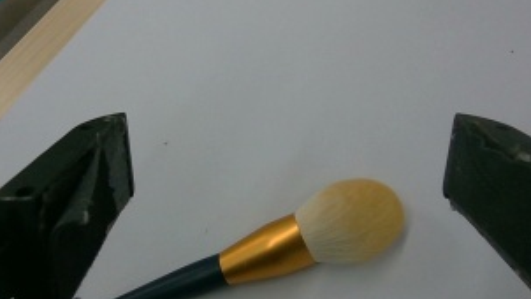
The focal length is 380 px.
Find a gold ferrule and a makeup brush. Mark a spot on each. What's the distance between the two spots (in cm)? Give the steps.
Gold ferrule: pixel (269, 254), depth ≈ 19.3 cm
Makeup brush: pixel (345, 224), depth ≈ 18.5 cm
Offset in the image plane ≈ 4.0 cm
Depth offset = 19.3 - 18.5 = 0.8 cm
Total distance = sqrt(offset in the image plane^2 + depth offset^2) = sqrt(4.0^2 + 0.8^2) = 4.1 cm
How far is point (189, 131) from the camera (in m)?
0.28
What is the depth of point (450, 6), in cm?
28.4
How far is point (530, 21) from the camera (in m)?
0.26
